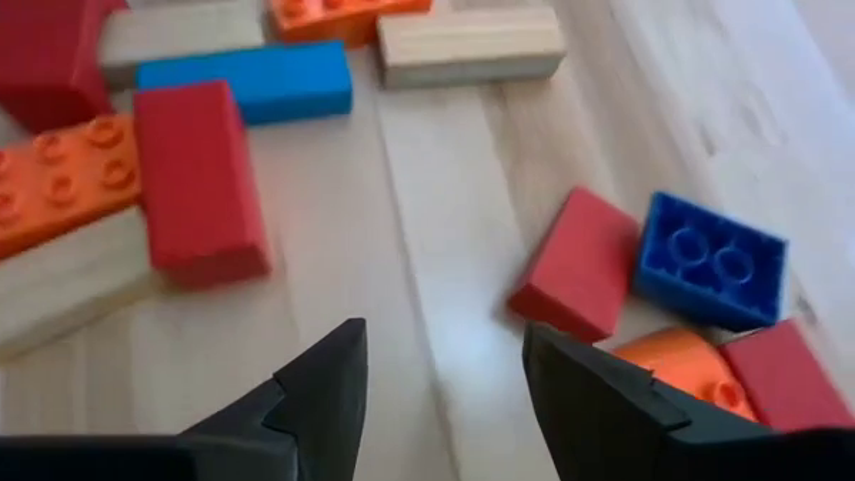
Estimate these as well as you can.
**Measure the gap from the fingertips to the red bar @ [203, 211]. Answer in a sentence.**
It's 8.1 centimeters.

**How far sideways, vertically and forward or back is the orange block @ [32, 190] from the tool tip? Answer in a sentence.**
Head 12.6 centimeters to the left, 2.6 centimeters up and 4.5 centimeters forward.

**Please estimate the fingertips' distance from the blue block @ [710, 266]. Tell me briefly.**
About 10.3 centimeters from the blue block @ [710, 266].

